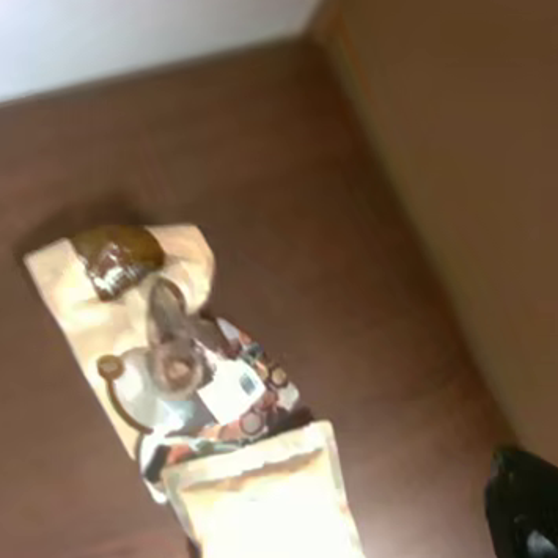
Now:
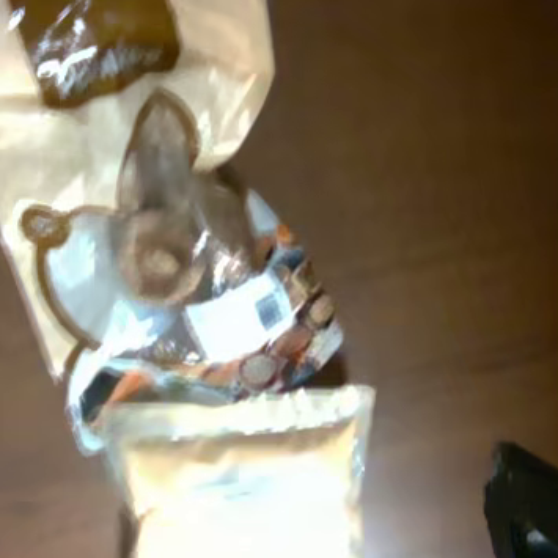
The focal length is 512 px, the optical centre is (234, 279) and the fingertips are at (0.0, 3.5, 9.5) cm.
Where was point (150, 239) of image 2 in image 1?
[169, 357]
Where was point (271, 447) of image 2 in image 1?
[273, 473]
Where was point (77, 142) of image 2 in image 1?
[120, 315]
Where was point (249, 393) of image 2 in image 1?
[249, 440]
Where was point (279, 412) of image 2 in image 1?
[272, 449]
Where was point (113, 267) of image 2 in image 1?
[152, 380]
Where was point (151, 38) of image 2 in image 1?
[148, 255]
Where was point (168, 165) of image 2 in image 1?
[171, 315]
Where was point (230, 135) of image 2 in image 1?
[200, 292]
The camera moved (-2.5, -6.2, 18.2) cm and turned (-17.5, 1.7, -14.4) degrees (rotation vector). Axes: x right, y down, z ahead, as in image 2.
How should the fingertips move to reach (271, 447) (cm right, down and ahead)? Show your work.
In image 1: (273, 473)
Lens distortion: small
Without the rotation = (273, 473) rotated by (17.5, -1.7, 14.4) degrees = (228, 311)
Shift in y = 311 − 447 = -136 px
Pixels from centre = 311 − 279 = 32 px
Depth = (focal length × move down − pixels from centre × move ahead) / shift = (512 × (-6.2) − 32 × 18.2) / (-136) = (-3174.4 − 582.4) / (-136) = -3756.8 / (-136) = 27.6 cm
Right of the camera = (x − centre x) × depth / focal length = (271 − 234) × 27.6 / 512 = 2.0 cm
Down from the camera = (y − centre y) × depth / focal length = (447 − 279) × 27.6 / 512 = 9.1 cm
From the fingertips = (right, down, depth) − fingertips = (2.0, 9.1, 27.6) − (0.0, 3.5, 9.5) = (2.0, 5.6, 18.1) cm
Between the fingers? no
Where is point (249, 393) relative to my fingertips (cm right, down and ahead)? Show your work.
In image 1: (249, 440)
Lens distortion: small
Without the rotation = (249, 440) rotated by (17.5, -1.7, 14.4) degrees = (214, 277)
Shift in y = 277 − 393 = -116 px
Pixels from centre = 277 − 279 = -2 px
Depth = (focal length × move down − pixels from centre × move ahead) / shift = (512 × (-6.2) − (-2) × 18.2) / (-116) = (-3174.4 − (-36.4)) / (-116) = -3138 / (-116) = 27.1 cm
Right of the camera = (x − centre x) × depth / focal length = (249 − 234) × 27.1 / 512 = 0.8 cm
Down from the camera = (y − centre y) × depth / focal length = (393 − 279) × 27.1 / 512 = 6.0 cm
From the fingertips = (right, down, depth) − fingertips = (0.8, 6.0, 27.1) − (0.0, 3.5, 9.5) = (0.8, 2.5, 17.6) cm
Between the fingers? no
